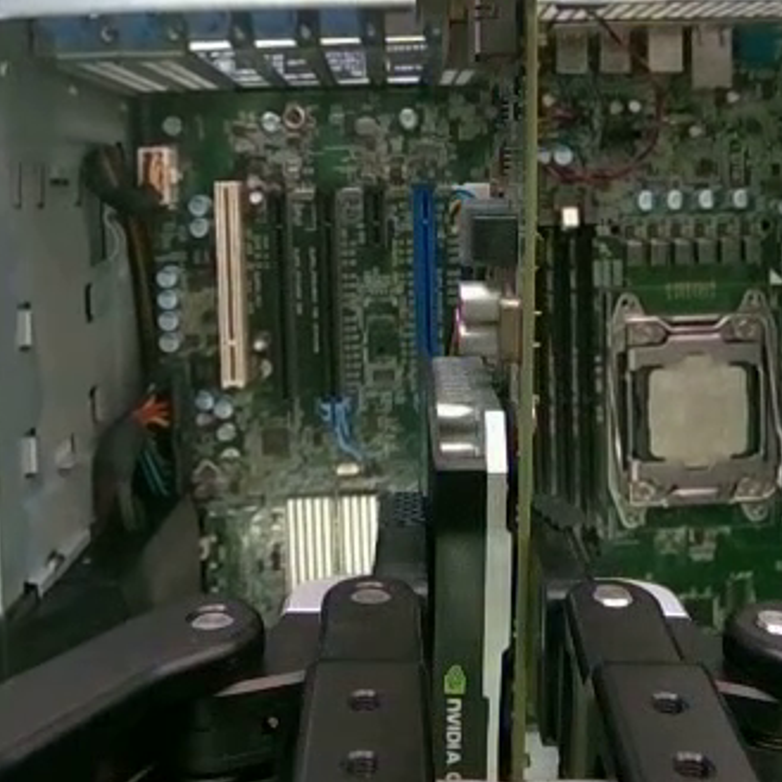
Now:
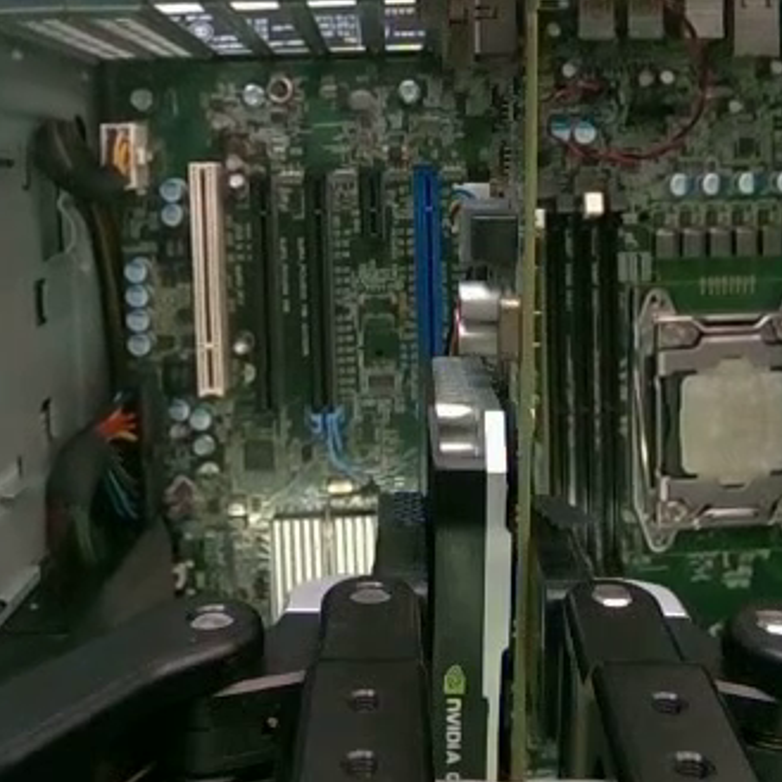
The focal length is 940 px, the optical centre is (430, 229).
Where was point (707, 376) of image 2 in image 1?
[672, 371]
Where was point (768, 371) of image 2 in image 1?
[728, 366]
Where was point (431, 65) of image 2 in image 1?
[427, 95]
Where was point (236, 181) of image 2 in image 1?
[255, 198]
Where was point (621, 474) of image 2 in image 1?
[596, 458]
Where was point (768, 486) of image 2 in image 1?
[729, 468]
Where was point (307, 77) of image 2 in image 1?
[318, 106]
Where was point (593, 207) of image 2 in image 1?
[569, 221]
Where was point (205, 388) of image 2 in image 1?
[228, 381]
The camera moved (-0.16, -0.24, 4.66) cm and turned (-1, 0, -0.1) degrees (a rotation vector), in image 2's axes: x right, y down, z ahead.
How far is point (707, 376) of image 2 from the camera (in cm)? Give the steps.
Match in image 1: (672, 371)
Lens distortion: small
Corrected for the turn = (672, 371) rotated by (1, 0, 0.1) degrees = (671, 355)
Disparity in x = 671 - 707 = -36 px
Pixels from centre = 671 - 430 = 241 px
Depth = (focal length * move right - pixels from centre * move ahead) / disparity = (940 * (-0.16) - 241 * 4.66) / (-36) = (-150.4 - 1123.06) / (-36) = -1273.46 / (-36) = 35.4 cm
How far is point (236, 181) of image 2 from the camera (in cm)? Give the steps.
Match in image 1: (255, 198)
Lens distortion: small
Corrected for the turn = (255, 198) rotated by (1, 0, 0.1) degrees = (255, 181)
Disparity in x = 255 - 236 = 19 px
Pixels from centre = 255 - 430 = -175 px
Depth = (focal length * move right - pixels from centre * move ahead) / disparity = (940 * (-0.16) - (-175) * 4.66) / 19 = (-150.4 - (-815.5)) / 19 = 665.1 / 19 = 35.0 cm
